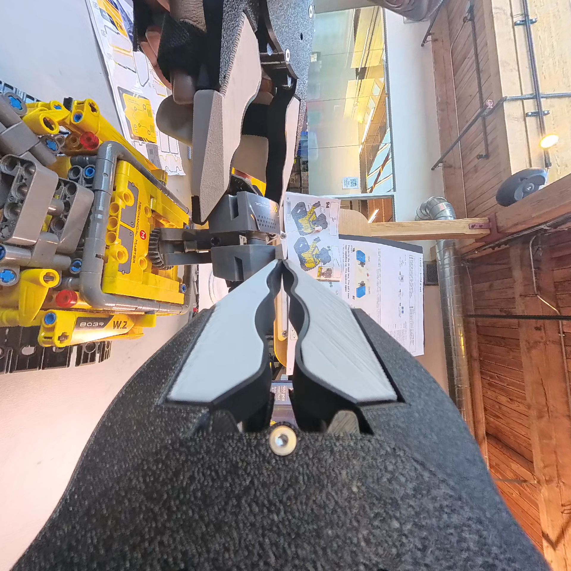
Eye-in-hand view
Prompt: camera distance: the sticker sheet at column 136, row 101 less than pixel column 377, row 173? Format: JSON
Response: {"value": true}

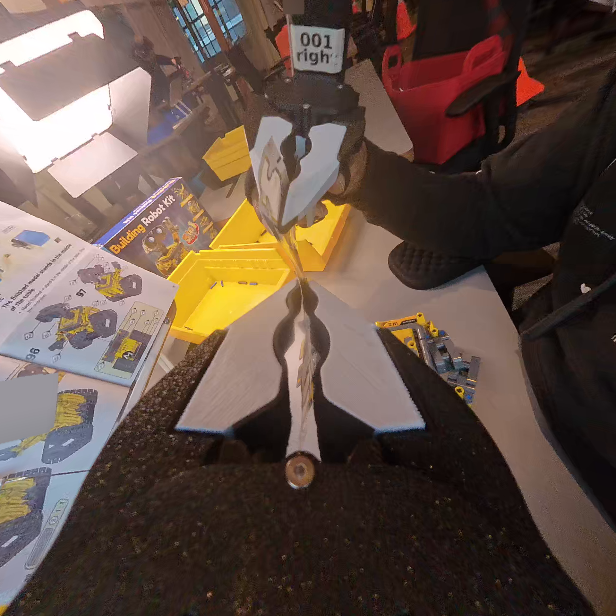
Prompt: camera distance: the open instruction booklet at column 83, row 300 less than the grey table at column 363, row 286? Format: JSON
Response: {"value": true}

